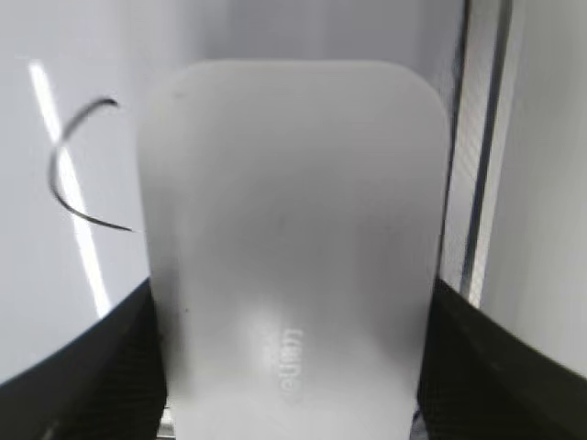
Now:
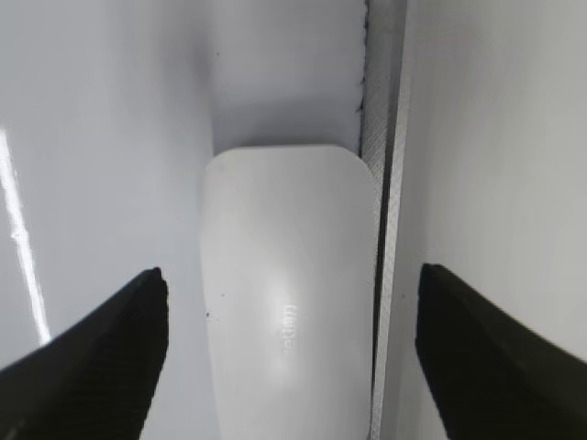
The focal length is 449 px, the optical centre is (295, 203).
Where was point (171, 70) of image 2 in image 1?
out of view
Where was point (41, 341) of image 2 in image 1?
[79, 21]
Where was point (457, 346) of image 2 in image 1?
on the gripper
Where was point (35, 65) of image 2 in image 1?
out of view
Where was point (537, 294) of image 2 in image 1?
out of view
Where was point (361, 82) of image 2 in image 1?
out of view
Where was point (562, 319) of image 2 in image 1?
out of view
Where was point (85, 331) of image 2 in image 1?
on the gripper
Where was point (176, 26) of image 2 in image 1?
out of view
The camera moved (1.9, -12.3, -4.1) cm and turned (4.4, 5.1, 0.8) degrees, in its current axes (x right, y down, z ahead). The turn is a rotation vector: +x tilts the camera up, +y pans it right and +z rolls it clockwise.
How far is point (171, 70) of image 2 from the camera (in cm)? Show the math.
Same point in image 1: out of view, so can't triangulate
Depth: about 17.9 cm
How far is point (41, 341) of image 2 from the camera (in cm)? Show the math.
Same point in image 1: (79, 21)
Lens distortion: small
Without the rotation = (79, 21) rotated by (-4.4, -5.1, -0.8) degrees = (32, 56)
Disparity in y = 56 - 341 = -285 px
Pixels from centre = 56 - 203 = -147 px
Depth = (focal length * move down - pixels from centre * move ahead) / disparity = (449 * (-12.3) - (-147) * (-4.1)) / (-285) = (-5522.7 - 602.7) / (-285) = -6125.4 / (-285) = 21.5 cm
